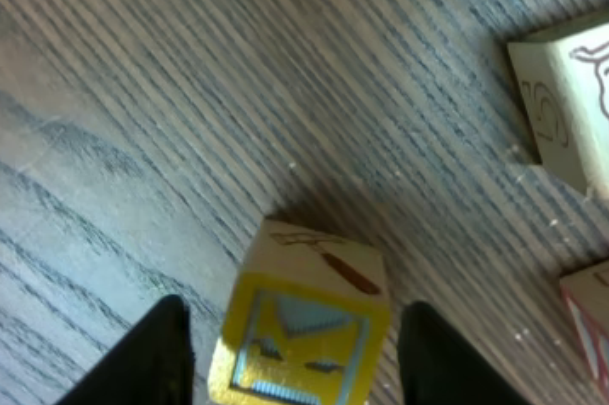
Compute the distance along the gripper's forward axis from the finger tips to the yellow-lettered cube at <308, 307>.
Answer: roughly 0.7cm
